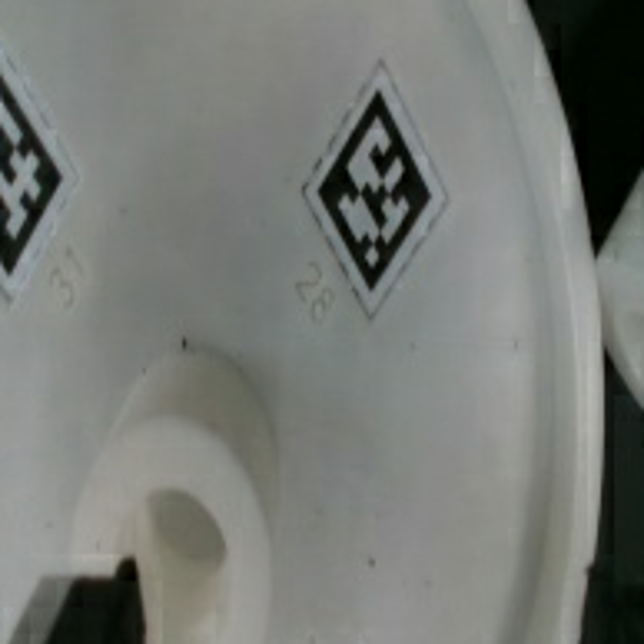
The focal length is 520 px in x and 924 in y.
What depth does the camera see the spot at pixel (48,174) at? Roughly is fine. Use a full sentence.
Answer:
The spot at pixel (48,174) has a depth from the camera of 13 cm.
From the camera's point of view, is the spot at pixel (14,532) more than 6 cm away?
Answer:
yep
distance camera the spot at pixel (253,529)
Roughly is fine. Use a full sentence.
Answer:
The spot at pixel (253,529) appears at a camera distance of 12 cm.
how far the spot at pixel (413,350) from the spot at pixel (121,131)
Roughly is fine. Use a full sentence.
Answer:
distance from the spot at pixel (413,350) to the spot at pixel (121,131) is roughly 8 cm
